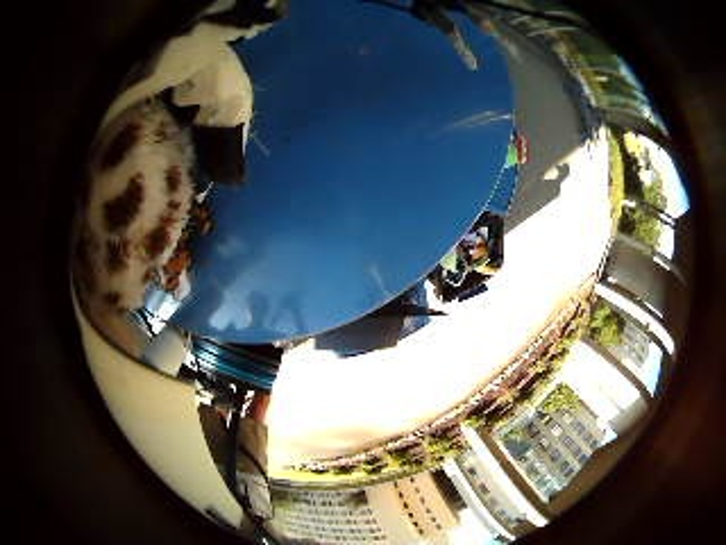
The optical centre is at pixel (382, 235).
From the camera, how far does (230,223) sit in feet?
0.569

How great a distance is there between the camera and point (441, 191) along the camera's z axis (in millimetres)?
241

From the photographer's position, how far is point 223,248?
179 millimetres

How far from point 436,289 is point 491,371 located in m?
3.422

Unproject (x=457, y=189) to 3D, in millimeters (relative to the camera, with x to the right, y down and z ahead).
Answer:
(122, -97, 247)

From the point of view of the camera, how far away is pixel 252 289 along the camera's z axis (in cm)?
20.8

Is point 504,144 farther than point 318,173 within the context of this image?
Yes

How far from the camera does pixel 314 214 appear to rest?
0.669 feet

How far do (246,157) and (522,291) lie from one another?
2.940m

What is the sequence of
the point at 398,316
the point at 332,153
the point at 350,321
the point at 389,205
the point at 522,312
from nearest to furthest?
the point at 332,153 < the point at 389,205 < the point at 350,321 < the point at 398,316 < the point at 522,312

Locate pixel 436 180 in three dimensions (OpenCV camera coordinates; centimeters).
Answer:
(8.4, -10.4, 23.3)

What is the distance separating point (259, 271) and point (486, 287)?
1620 mm

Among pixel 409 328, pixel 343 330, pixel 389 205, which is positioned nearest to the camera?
pixel 389 205

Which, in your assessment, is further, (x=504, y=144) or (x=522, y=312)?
(x=522, y=312)

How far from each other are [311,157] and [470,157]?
0.783 ft

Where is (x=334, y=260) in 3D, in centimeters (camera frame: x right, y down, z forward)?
(-6.2, 1.2, 23.0)

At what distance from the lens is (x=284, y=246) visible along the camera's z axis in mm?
205

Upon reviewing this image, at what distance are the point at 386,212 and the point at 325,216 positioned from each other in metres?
0.081

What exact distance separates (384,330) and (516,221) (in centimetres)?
161.4

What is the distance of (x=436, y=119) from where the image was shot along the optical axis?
0.201 meters

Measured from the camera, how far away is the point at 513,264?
1668 millimetres

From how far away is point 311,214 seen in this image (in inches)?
7.99

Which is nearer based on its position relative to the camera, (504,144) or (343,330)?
(504,144)
